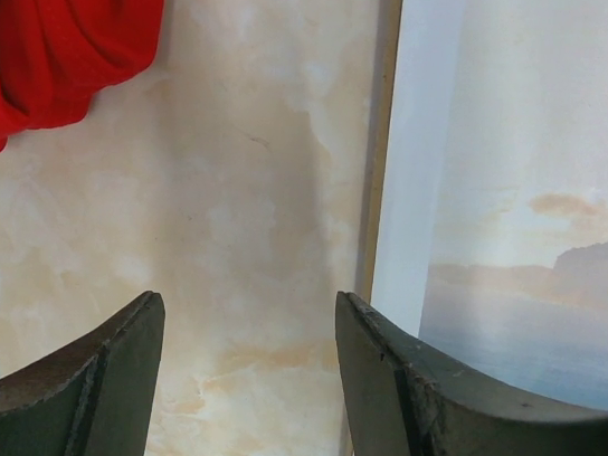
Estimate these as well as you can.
What's the camera's distance to the point at <124, 68> (millimeters)?

about 145 mm

Distance of the point at <187, 12> relative to the point at <124, 68> (millimeters)?

about 39 mm

The point at <187, 12> — depth (millimeters)?

about 169 mm

Estimate depth: the point at <486, 315>. Answer in millimeters.

about 166 mm

What's the range from the camera to the point at <549, 199> (millimeters)?

about 156 mm

Guess how far the point at <330, 136> is from the lens. Answer in millimeters.

about 166 mm

Any idea how far the point at <87, 367> is from the point at <549, 199> (millimeters)?

about 139 mm

